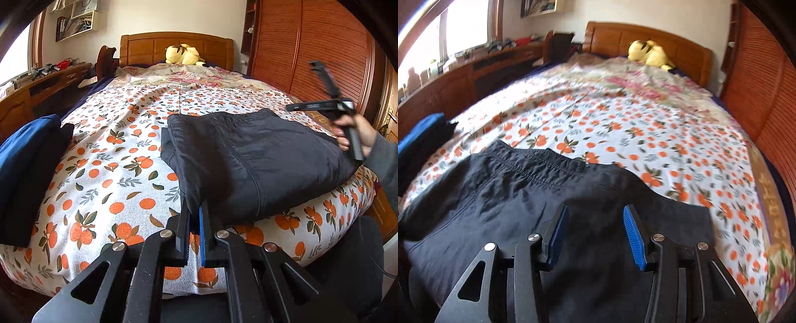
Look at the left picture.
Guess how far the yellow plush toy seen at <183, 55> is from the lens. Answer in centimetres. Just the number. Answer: 129.9
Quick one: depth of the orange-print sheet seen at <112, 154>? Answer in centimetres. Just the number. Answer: 27.4
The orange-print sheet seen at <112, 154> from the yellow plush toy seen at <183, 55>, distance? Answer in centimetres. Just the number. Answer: 154.4
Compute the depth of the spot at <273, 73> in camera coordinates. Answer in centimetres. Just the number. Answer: 113.8
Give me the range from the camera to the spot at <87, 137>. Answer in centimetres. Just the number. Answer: 29.9
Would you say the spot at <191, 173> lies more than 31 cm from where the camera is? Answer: nope
